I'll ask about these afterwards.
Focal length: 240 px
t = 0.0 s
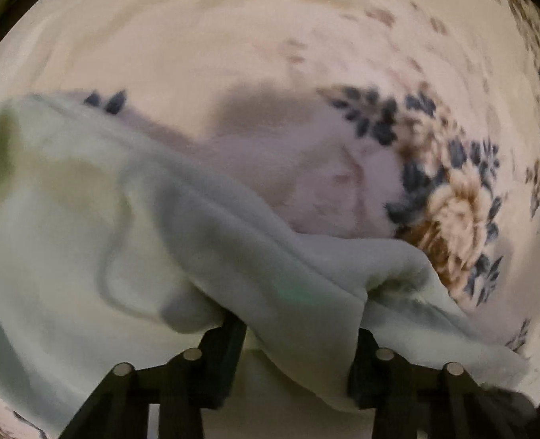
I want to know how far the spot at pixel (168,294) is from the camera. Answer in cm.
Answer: It's 11.4 cm away.
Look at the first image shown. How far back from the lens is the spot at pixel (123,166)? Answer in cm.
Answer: The spot at pixel (123,166) sits about 9.7 cm away.
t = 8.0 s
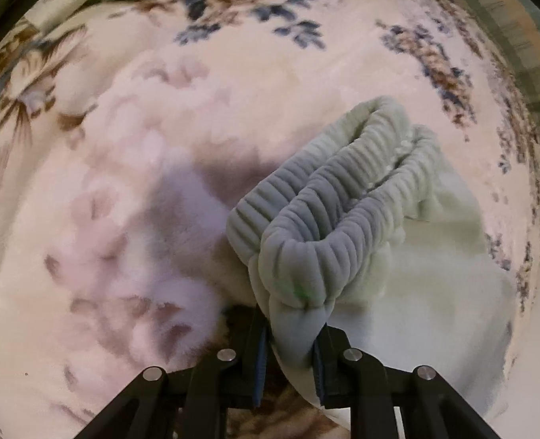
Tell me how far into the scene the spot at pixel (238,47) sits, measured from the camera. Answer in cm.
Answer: Around 15.7 cm.
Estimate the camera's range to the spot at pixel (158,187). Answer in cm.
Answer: Its depth is about 12.9 cm.
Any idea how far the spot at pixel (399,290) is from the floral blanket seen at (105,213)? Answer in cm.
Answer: About 20.6 cm apart.
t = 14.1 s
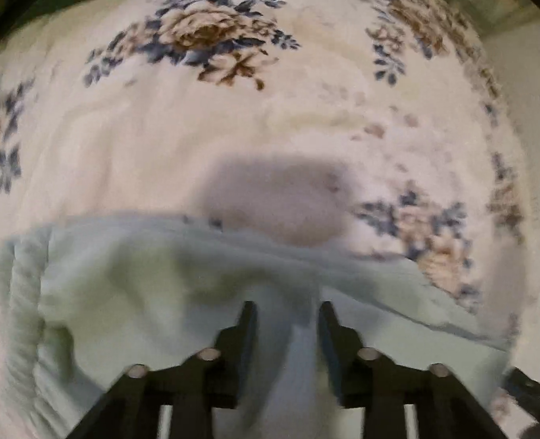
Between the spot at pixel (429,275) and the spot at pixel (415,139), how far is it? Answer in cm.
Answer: 16.0 cm or so.
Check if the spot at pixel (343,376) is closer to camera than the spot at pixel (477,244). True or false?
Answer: True.
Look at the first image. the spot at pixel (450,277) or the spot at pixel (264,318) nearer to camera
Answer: The nearer one is the spot at pixel (264,318).
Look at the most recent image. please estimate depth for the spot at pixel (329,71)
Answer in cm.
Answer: 23.3 cm, roughly.
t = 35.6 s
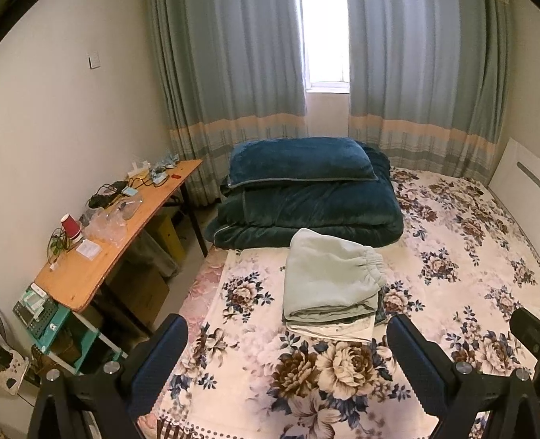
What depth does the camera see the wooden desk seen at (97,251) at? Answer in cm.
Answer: The camera is 77.4 cm from the wooden desk seen at (97,251).
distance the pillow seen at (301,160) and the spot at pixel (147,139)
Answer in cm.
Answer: Estimated: 121.9 cm.
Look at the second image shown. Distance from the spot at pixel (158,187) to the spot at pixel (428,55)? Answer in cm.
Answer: roughly 41.9 cm
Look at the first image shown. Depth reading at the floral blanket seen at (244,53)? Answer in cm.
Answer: The floral blanket seen at (244,53) sits about 12.0 cm away.
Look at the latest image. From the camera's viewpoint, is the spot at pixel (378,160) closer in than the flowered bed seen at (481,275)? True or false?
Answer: False.
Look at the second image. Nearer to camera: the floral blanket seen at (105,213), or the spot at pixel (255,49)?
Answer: I'd say the floral blanket seen at (105,213).
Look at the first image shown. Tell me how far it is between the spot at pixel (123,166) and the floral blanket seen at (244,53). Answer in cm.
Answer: It comes to 9.3 cm.
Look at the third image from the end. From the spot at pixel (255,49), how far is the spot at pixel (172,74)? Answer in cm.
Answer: Roughly 6.9 cm in a straight line.
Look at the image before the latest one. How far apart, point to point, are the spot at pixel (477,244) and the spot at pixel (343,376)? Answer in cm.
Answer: Roughly 32.8 cm in a straight line.
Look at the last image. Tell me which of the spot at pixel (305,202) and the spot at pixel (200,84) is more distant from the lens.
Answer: The spot at pixel (200,84) lies farther out.
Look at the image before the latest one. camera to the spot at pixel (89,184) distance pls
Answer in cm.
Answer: It's 15.8 cm away.
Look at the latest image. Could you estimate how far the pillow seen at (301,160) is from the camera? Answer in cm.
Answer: 102.4 cm or so.
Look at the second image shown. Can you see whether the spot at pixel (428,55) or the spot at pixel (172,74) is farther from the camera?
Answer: That's the spot at pixel (428,55).
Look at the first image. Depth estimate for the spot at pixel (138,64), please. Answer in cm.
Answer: The depth is 11.2 cm.
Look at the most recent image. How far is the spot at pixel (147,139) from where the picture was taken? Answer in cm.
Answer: Somewhere near 156.2 cm.
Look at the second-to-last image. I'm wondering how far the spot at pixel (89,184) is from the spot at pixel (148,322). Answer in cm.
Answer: Somewhere around 12.3 cm.
